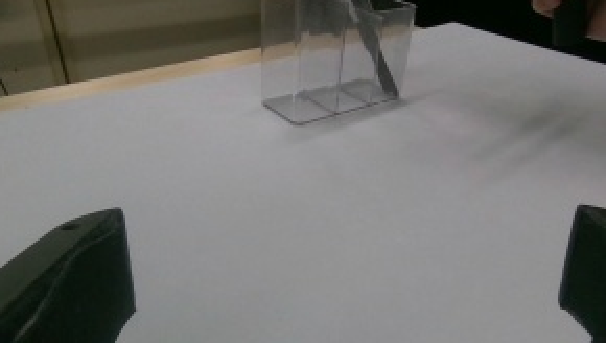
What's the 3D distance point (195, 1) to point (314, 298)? 155.9cm
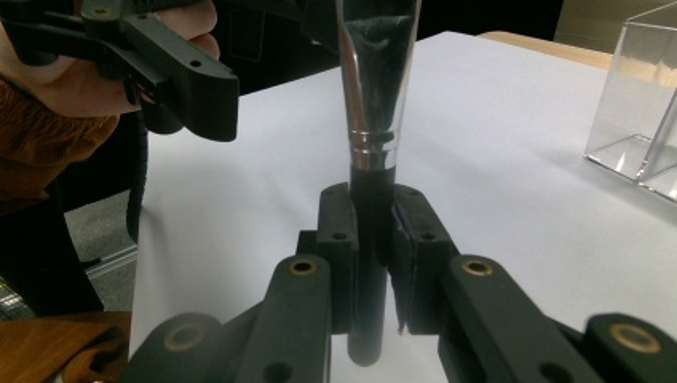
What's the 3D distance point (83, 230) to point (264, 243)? 159.9cm
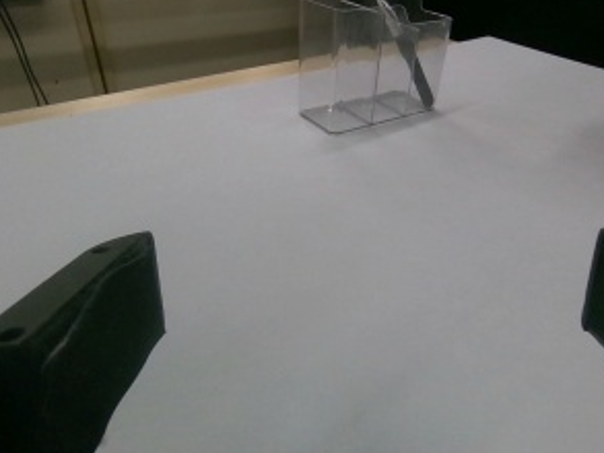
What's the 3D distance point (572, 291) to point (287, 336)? 15.6cm
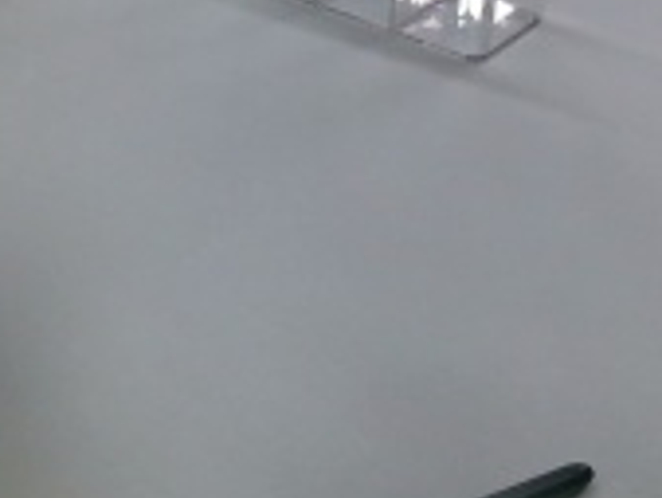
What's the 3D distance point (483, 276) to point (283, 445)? 7.8cm
